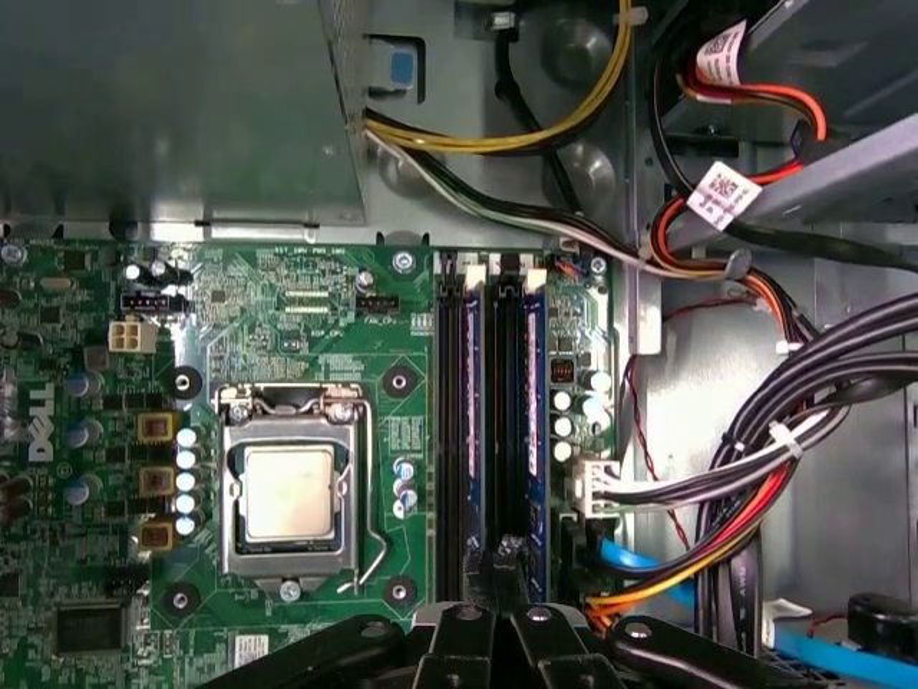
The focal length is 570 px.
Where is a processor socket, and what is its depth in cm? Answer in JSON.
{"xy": [290, 493], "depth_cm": 19.4}
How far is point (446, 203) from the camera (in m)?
0.219
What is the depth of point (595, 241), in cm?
20.5
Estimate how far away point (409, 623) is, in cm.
20.2
